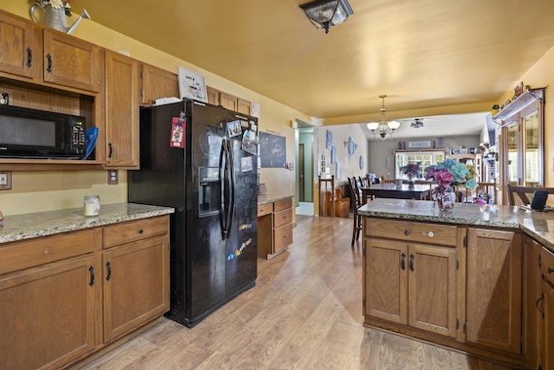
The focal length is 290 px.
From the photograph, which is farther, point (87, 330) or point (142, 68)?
point (142, 68)

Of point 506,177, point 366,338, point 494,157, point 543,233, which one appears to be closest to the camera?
point 543,233

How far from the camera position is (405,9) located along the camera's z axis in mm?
2196

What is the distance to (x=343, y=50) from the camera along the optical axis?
295cm

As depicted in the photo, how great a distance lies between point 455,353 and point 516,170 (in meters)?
3.24

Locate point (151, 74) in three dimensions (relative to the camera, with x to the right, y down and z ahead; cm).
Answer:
(-109, -96, 248)

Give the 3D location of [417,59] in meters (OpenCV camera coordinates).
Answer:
(1.56, -1.39, 3.18)

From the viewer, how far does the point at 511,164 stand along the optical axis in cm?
419

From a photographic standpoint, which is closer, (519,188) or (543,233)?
(543,233)

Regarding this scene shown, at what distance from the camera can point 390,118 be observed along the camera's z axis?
5.91 metres

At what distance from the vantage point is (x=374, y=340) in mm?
2026

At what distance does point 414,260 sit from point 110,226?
2.03 meters

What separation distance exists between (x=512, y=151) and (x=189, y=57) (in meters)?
4.54

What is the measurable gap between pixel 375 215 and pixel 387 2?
156cm

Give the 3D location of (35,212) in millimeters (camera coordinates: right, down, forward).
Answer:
(-1694, 192, 1994)

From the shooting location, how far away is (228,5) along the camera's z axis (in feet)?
7.08

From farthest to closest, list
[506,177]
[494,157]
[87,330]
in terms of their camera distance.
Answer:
[494,157], [506,177], [87,330]

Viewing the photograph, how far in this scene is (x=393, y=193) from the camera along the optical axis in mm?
4689

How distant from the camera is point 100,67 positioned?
2085 millimetres

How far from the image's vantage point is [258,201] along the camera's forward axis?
11.3 ft

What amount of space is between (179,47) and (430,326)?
322 cm

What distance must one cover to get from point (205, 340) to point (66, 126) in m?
1.75

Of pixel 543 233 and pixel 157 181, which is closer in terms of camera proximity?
pixel 543 233
